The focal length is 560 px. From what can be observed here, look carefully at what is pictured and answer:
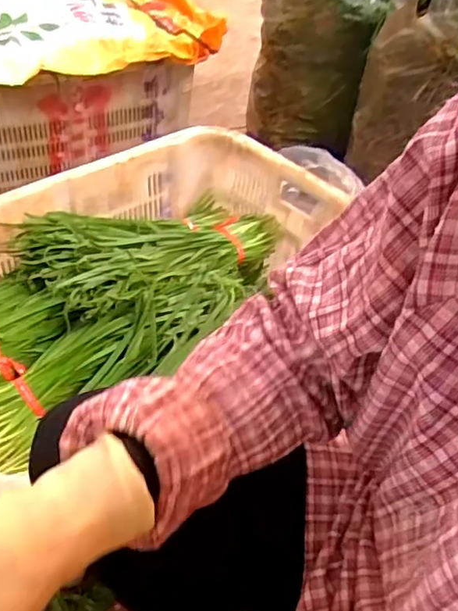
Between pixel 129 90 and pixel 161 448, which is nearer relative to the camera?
pixel 161 448

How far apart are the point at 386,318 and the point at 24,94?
1006mm

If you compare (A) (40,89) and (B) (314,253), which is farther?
(A) (40,89)

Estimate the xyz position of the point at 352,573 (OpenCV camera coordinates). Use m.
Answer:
(0.084, 0.183, 0.382)

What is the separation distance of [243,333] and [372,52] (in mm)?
1075

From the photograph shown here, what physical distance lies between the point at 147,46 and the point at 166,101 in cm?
16.6

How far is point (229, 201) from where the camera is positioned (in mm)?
1076

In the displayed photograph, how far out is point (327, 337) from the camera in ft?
1.133

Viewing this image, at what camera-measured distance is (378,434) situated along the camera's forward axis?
36.2 centimetres

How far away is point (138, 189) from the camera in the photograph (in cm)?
96.4

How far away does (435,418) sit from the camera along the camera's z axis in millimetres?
296

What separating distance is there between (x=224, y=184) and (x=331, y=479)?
727 millimetres

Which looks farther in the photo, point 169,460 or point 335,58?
point 335,58

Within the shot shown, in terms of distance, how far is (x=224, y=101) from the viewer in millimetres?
1811

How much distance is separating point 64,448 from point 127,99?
1.054 metres

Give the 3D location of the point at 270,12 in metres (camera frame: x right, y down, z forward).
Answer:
(0.095, -0.701, 1.423)

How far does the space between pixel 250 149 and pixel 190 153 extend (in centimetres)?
10.6

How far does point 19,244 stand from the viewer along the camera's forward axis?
2.754 feet

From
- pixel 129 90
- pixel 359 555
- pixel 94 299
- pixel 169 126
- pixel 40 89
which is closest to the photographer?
pixel 359 555

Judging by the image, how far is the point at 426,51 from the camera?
1.154 metres

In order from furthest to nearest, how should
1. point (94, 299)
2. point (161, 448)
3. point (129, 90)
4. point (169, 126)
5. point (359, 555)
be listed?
point (169, 126), point (129, 90), point (94, 299), point (359, 555), point (161, 448)

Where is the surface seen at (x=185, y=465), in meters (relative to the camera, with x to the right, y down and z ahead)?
(-0.025, 0.092, 0.317)

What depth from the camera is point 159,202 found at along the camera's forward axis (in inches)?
40.68
